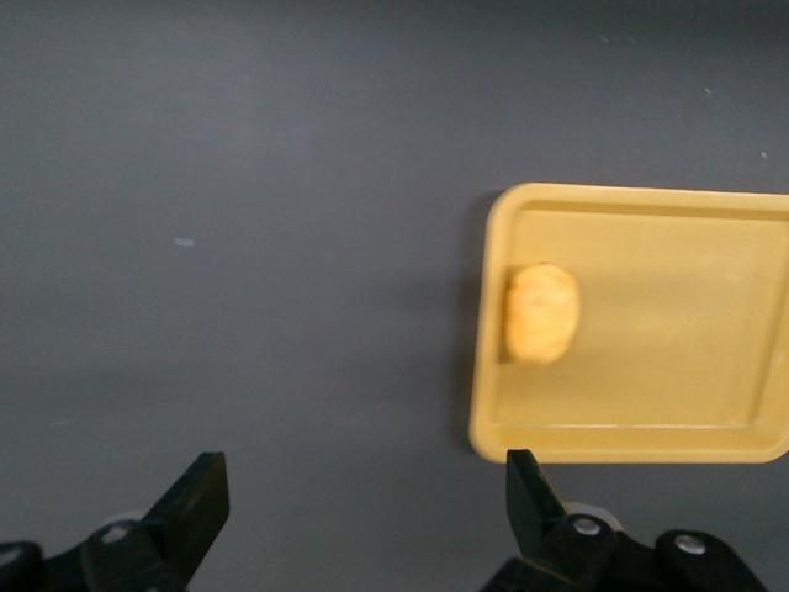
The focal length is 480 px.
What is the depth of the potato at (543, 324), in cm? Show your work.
Real size ~ 8.7 cm
Edge pixels: (543, 264), (543, 364)
Apparent size = 364 - 264 = 100 px
Depth = focal length * real size / apparent size = 480 * 8.7 / 100 = 41.8 cm
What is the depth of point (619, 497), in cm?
51.0
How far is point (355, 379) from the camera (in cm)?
46.2
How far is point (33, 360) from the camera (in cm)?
44.1
